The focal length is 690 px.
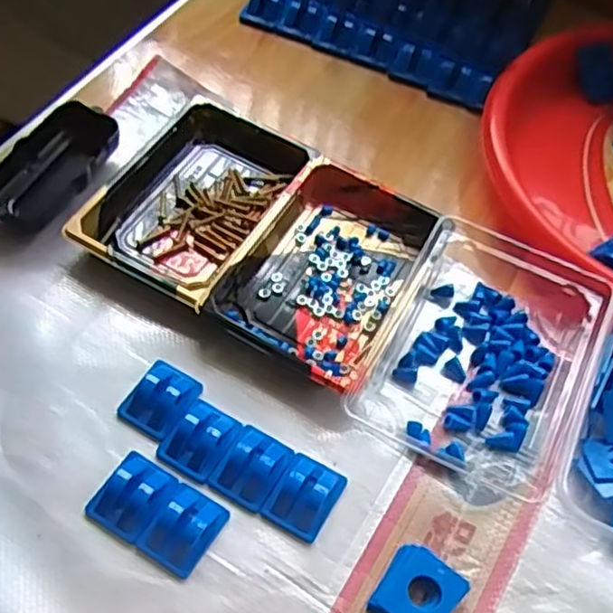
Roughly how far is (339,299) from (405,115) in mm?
202

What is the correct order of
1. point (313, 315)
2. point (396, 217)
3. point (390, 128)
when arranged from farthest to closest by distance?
point (390, 128), point (396, 217), point (313, 315)

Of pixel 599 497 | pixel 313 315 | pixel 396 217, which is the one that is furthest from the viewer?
pixel 396 217

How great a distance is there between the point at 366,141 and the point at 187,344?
0.763 feet

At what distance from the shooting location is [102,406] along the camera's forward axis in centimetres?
40.2

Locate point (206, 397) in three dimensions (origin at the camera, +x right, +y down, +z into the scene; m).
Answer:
(-0.061, 0.056, 0.414)

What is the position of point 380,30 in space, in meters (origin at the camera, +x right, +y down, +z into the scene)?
(0.061, -0.233, 0.629)

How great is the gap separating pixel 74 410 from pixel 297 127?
0.945 ft

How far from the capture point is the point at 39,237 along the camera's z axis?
0.469m

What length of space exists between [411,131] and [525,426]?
26.7cm

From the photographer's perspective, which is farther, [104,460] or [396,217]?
[396,217]

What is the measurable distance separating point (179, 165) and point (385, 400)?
0.238 meters

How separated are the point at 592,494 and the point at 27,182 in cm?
42.3

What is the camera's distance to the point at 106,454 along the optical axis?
15.16 inches

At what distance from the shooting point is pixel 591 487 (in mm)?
405

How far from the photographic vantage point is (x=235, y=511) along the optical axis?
0.376 meters

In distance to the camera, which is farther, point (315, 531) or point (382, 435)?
point (382, 435)

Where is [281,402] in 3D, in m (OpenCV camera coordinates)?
(-0.016, 0.060, 0.420)

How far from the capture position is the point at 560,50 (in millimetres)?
614

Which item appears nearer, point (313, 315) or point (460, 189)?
point (313, 315)

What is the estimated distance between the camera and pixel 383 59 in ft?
2.036

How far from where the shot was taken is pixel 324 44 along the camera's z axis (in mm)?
628

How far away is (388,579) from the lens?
1.164 ft
